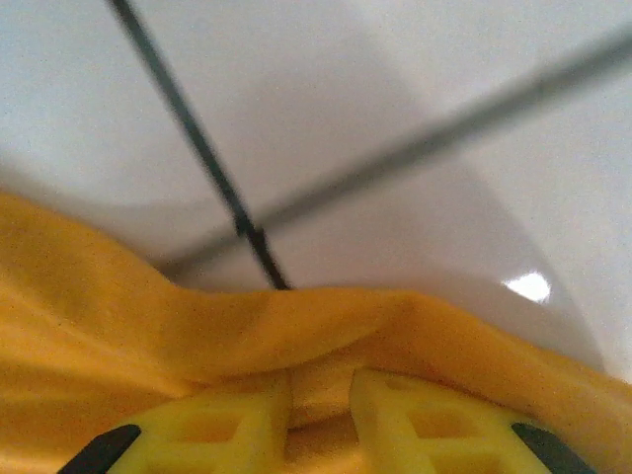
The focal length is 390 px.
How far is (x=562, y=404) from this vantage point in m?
0.073

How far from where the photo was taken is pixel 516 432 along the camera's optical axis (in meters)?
0.060

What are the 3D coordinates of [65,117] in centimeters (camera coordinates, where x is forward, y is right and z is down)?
(7.7, -5.0, -2.5)

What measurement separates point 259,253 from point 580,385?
0.222ft

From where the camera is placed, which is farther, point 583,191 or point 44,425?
point 44,425

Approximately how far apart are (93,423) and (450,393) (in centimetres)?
8.2

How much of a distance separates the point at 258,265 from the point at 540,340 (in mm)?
62

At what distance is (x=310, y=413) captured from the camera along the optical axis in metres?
0.088

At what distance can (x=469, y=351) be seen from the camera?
7.5cm

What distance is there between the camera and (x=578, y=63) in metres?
0.066

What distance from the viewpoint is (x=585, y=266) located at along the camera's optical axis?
0.251ft

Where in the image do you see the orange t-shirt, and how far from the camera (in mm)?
(118,307), 78 mm

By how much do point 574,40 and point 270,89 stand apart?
5.3 cm

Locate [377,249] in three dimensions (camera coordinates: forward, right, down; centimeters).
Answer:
(8.0, 1.3, 0.2)

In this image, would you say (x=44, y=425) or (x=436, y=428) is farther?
(x=44, y=425)

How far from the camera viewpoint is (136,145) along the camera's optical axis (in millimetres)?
78

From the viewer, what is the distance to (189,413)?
69mm
